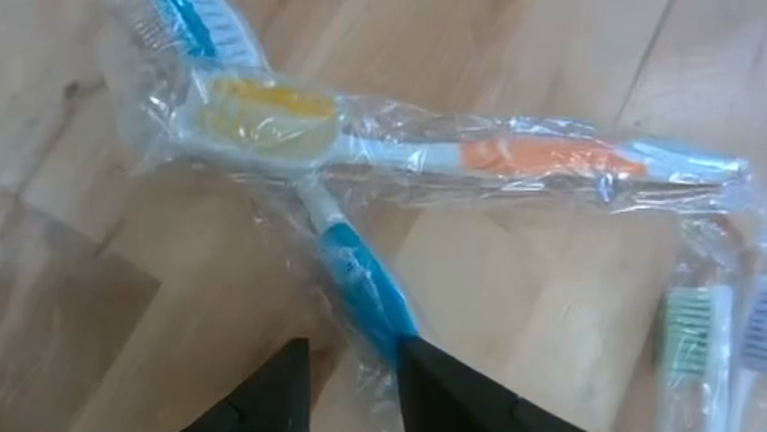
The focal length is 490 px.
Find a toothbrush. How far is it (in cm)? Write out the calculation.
Location: (695, 357)
Endpoints: (662, 370), (728, 370)
Apparent size = 728 - 662 = 66 px
Actual size ~ 1.9 cm
Depth = focal length * actual size / apparent size = 490 * 1.9 / 66 = 14.1 cm
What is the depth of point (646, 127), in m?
0.15
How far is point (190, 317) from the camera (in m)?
0.10
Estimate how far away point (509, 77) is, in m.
0.14
